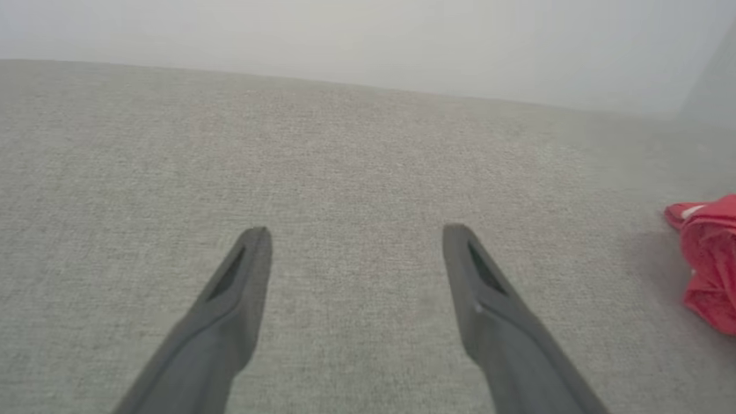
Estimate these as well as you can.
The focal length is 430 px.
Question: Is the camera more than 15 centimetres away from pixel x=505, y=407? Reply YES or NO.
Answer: NO

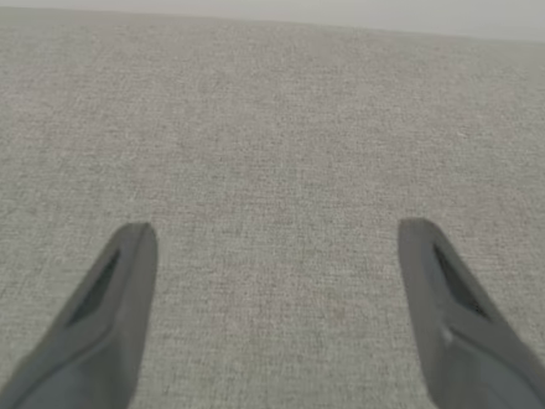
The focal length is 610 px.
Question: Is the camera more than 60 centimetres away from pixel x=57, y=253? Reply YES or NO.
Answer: NO

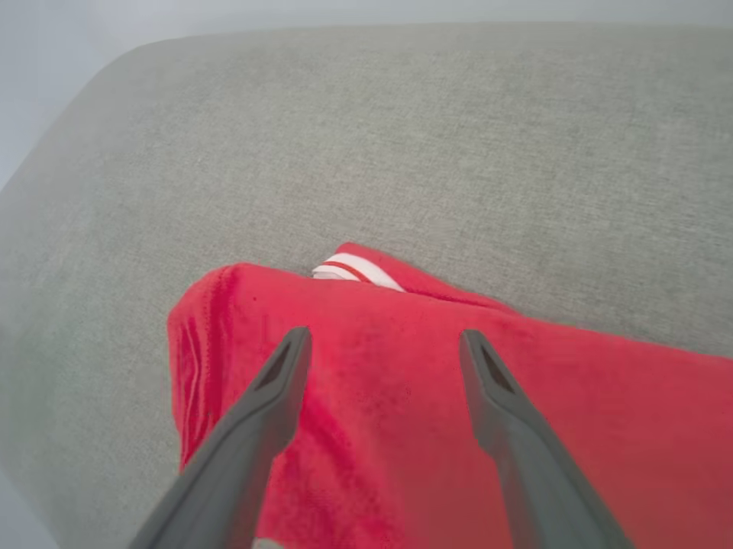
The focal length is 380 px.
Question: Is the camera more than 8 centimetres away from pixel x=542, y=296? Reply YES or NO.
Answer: YES

